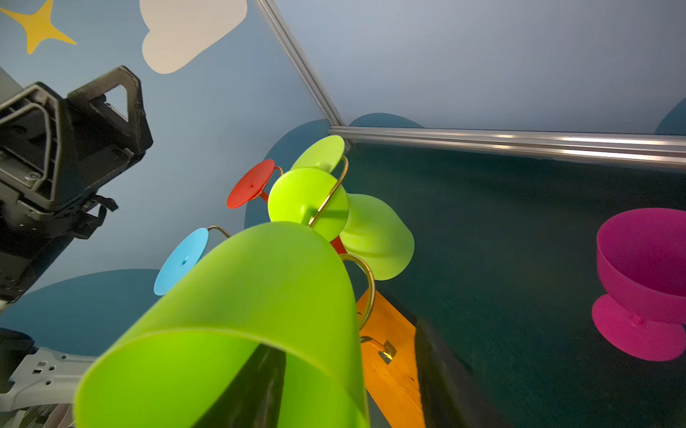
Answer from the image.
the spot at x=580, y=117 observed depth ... 16.3 inches
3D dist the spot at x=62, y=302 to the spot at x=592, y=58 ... 45.7 inches
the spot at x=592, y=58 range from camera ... 13.8 inches
